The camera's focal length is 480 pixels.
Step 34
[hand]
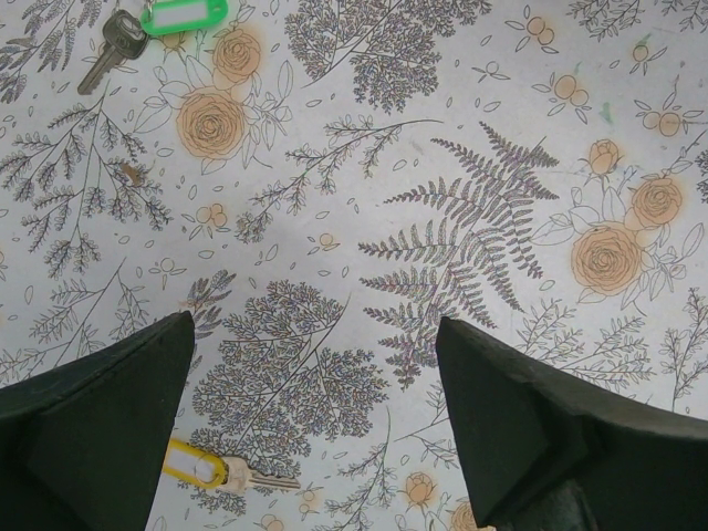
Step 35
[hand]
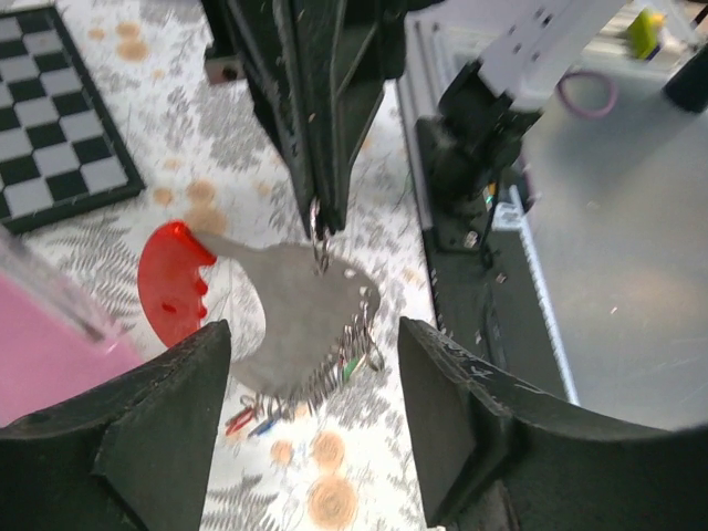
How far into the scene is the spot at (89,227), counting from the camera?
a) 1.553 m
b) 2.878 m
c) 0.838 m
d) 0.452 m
d
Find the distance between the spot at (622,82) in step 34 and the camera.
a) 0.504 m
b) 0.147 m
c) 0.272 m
c
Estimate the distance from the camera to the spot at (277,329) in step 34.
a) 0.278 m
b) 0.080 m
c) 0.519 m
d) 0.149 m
a
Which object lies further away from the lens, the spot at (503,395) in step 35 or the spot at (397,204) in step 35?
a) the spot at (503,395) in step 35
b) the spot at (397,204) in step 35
b
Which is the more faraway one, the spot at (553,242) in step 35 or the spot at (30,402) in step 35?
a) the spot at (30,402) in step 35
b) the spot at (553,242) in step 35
b
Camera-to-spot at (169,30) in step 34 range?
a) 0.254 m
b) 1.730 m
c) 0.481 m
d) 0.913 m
a
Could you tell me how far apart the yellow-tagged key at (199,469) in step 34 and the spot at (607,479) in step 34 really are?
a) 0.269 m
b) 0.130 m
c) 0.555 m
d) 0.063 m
a
